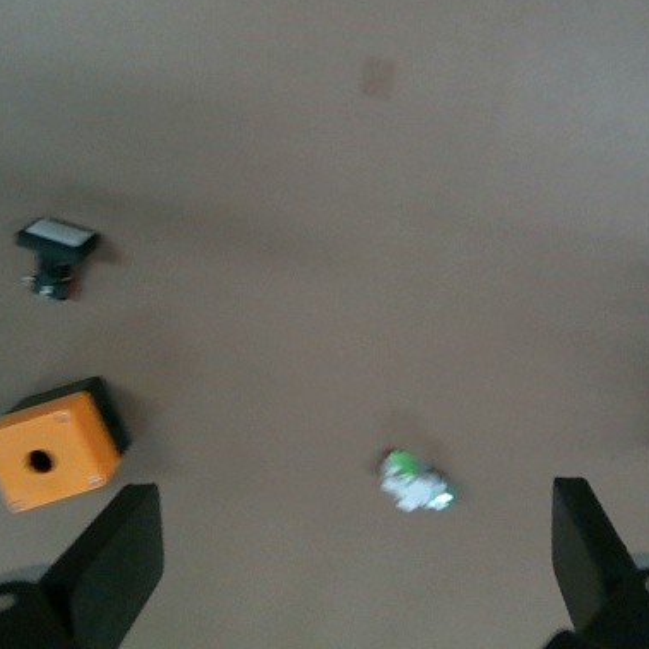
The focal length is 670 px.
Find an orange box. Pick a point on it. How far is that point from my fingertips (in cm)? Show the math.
Where the fingertips would meet: at (361, 496), depth ≈ 16.4 cm
Orange box: at (48, 451), depth ≈ 52.1 cm
Ahead = object depth - fingertip depth = 52.1 - 16.4 = 35.7 cm
Right of the fingertips ≈ -27.0 cm
Down from the fingertips ≈ 10.1 cm
Total distance = sqrt(ahead^2 + right^2 + down^2) = sqrt(35.7^2 + (-27.0)^2 + 10.1^2) = 45.9 cm
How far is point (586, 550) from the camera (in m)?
0.12
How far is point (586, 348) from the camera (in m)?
0.58
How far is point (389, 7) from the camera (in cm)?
50.5
